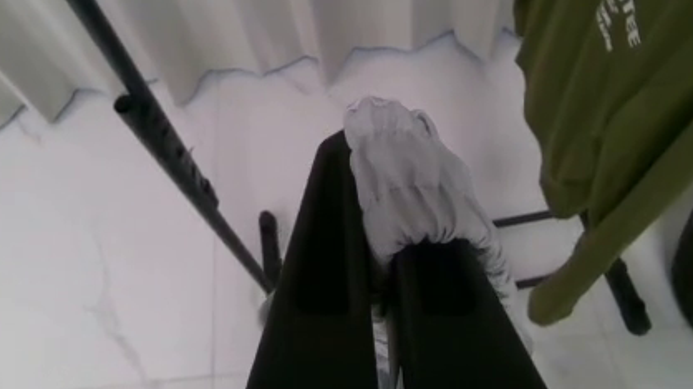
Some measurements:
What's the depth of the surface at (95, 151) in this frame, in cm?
145.5 cm

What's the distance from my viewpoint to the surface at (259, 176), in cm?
138.0 cm

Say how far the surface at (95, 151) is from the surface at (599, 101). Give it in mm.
1308 mm

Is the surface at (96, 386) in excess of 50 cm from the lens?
yes

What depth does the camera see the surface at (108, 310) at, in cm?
125.0 cm

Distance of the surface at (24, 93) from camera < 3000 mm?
yes

